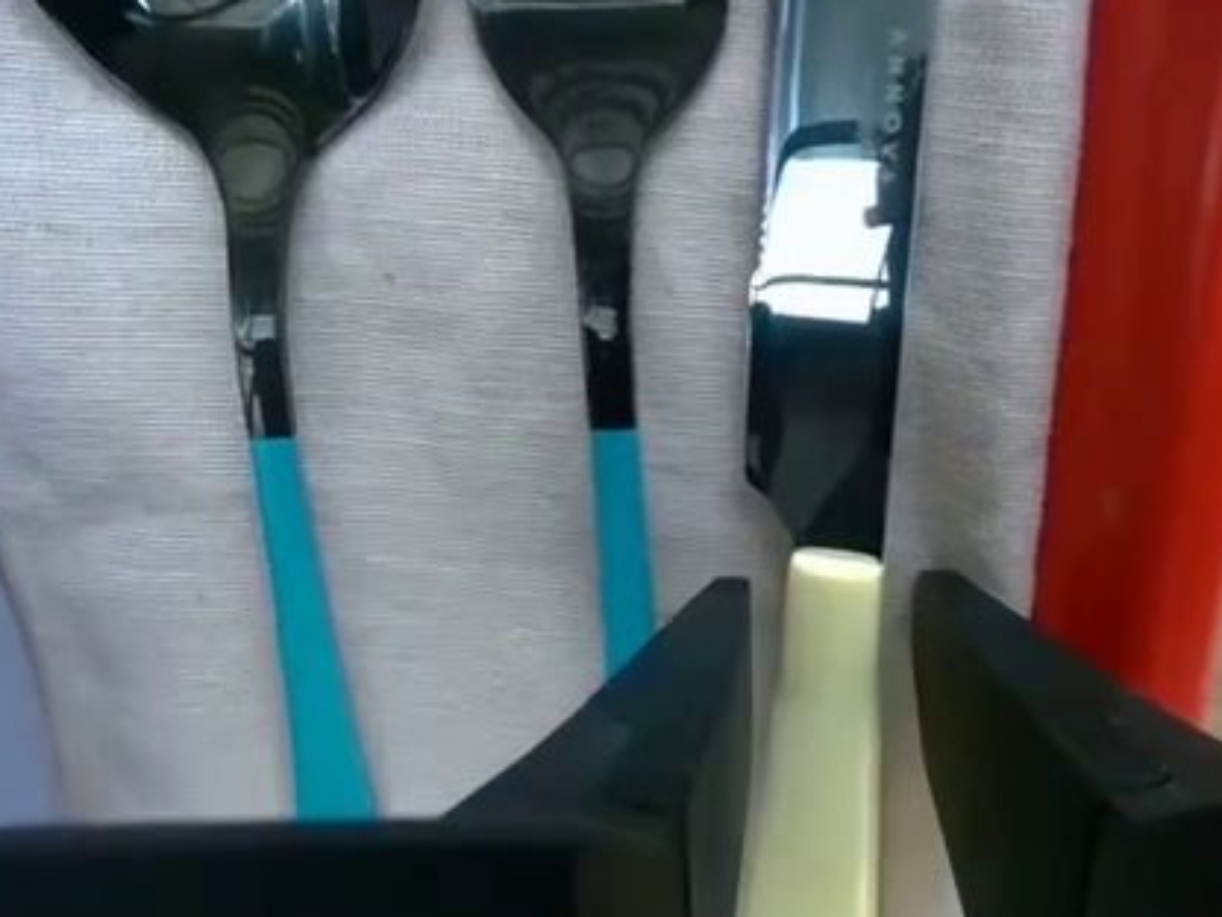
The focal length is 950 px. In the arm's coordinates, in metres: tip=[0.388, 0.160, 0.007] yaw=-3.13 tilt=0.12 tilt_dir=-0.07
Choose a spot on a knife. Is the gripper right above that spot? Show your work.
Knife: pixel (829, 213)
Where the gripper would land: (829, 608)
Offset right in the image ≈ -0.001 m
Offset up in the image ≈ 0.044 m
Image right, in the arm's axes = (cos(yaw), sin(yaw)) = (cos(-3.13), sin(-3.13)) = (-1.000, -0.012)
Image up, in the arm's axes = (-sin(yaw), cos(yaw)) = (0.012, -1.000)
Move = offset right * image right + offset up * image up = -0.001 * (-1.000, -0.012) + 0.044 * (0.012, -1.000) = (0.002, -0.044) m
New position = tip + move = (0.388, 0.160) + (0.002, -0.044) = (0.390, 0.116) m
Length of the move = sqrt(0.002^2 + (-0.044)^2) = 0.044 m
Lined up (within 0.02 m)? 0.044 >= 0.02, so no
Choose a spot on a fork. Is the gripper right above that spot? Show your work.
Fork: pixel (603, 95)
Where the gripper would land: (829, 608)
Offset right in the image ≈ -0.024 m
Offset up in the image ≈ 0.055 m
Image right, in the arm's axes = (cos(yaw), sin(yaw)) = (cos(-3.13), sin(-3.13)) = (-1.000, -0.012)
Image up, in the arm's axes = (-sin(yaw), cos(yaw)) = (0.012, -1.000)
Move = offset right * image right + offset up * image up = -0.024 * (-1.000, -0.012) + 0.055 * (0.012, -1.000) = (0.025, -0.055) m
New position = tip + move = (0.388, 0.160) + (0.025, -0.055) = (0.413, 0.105) m
Length of the move = sqrt(0.025^2 + (-0.055)^2) = 0.060 m
Lined up (within 0.02 m)? 0.060 >= 0.02, so no
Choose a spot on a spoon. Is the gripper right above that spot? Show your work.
Spoon: pixel (262, 95)
Where the gripper would land: (829, 608)
Offset right in the image ≈ -0.058 m
Offset up in the image ≈ 0.056 m
Image right, in the arm's axes = (cos(yaw), sin(yaw)) = (cos(-3.13), sin(-3.13)) = (-1.000, -0.012)
Image up, in the arm's axes = (-sin(yaw), cos(yaw)) = (0.012, -1.000)
Move = offset right * image right + offset up * image up = -0.058 * (-1.000, -0.012) + 0.056 * (0.012, -1.000) = (0.059, -0.055) m
New position = tip + move = (0.388, 0.160) + (0.059, -0.055) = (0.447, 0.105) m
Length of the move = sqrt(0.059^2 + (-0.055)^2) = 0.081 m
Lined up (within 0.02 m)? 0.081 >= 0.02, so no
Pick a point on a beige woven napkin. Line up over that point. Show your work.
Beige woven napkin: pixel (442, 448)
Where the gripper would land: (829, 608)
Offset right in the image ≈ -0.044 m
Offset up in the image ≈ 0.019 m
Image right, in the arm's axes = (cos(yaw), sin(yaw)) = (cos(-3.13), sin(-3.13)) = (-1.000, -0.012)
Image up, in the arm's axes = (-sin(yaw), cos(yaw)) = (0.012, -1.000)
Move = offset right * image right + offset up * image up = -0.044 * (-1.000, -0.012) + 0.019 * (0.012, -1.000) = (0.044, -0.018) m
New position = tip + move = (0.388, 0.160) + (0.044, -0.018) = (0.432, 0.142) m
Length of the move = sqrt(0.044^2 + (-0.018)^2) = 0.048 m
Lined up before the move (within 0.02 m)? 0.048 >= 0.02, so no
